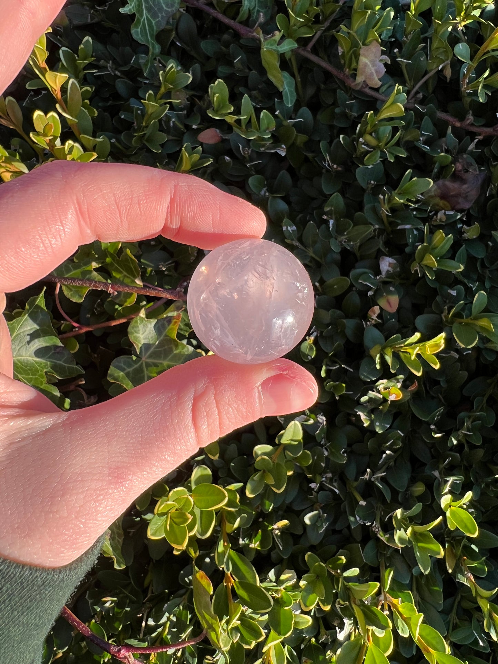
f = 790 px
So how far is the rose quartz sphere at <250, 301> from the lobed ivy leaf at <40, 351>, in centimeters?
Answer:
7
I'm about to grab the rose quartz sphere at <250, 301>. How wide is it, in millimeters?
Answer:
30
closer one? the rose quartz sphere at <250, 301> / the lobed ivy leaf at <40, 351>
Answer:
rose quartz sphere
